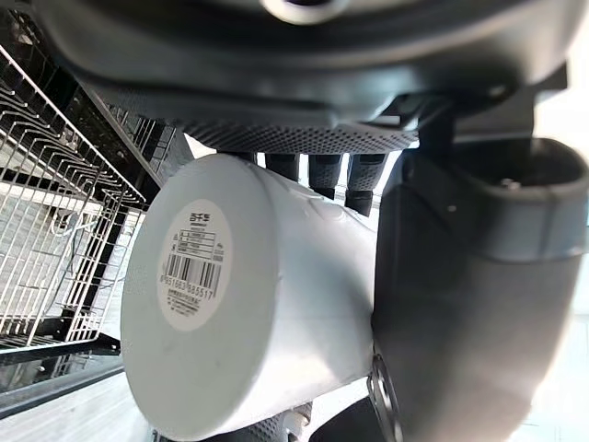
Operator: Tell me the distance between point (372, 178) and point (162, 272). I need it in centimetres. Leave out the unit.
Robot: 9.3
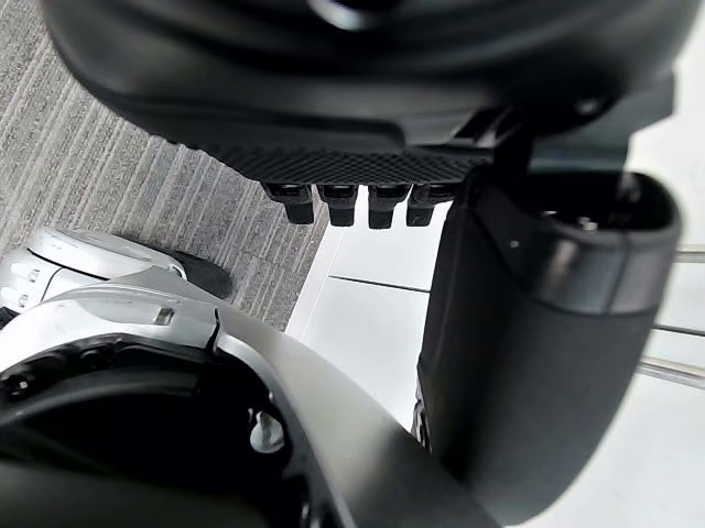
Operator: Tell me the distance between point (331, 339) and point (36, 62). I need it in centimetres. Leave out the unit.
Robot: 57.6
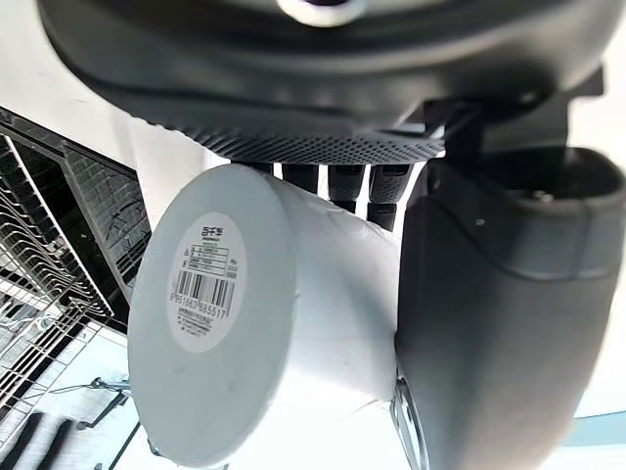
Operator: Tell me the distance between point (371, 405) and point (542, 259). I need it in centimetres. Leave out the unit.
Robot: 5.0
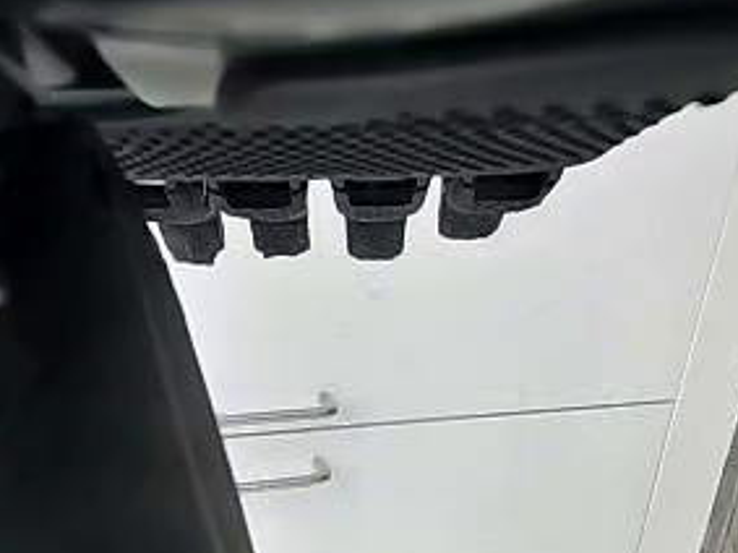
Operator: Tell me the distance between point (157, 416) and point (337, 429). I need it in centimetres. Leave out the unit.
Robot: 61.6
